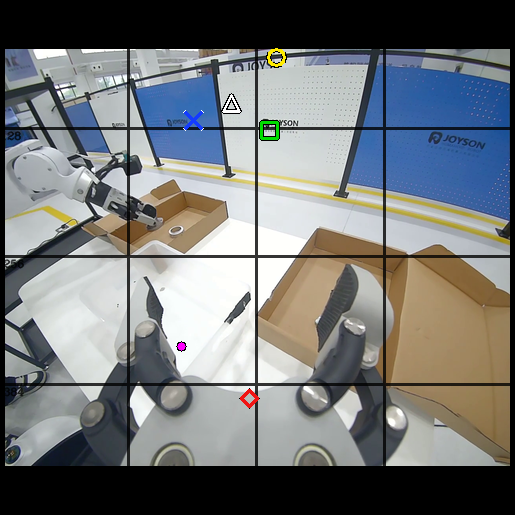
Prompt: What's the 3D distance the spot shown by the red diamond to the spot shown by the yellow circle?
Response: 234 cm

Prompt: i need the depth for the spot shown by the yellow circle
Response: 152 cm

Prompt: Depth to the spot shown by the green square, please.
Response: 186 cm

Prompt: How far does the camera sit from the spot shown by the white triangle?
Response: 183 cm

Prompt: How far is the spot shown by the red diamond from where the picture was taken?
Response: 6 cm

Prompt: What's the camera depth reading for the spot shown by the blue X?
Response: 210 cm

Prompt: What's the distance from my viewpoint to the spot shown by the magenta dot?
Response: 37 cm

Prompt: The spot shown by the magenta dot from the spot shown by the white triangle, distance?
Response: 226 cm

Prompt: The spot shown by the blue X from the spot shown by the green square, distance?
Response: 93 cm

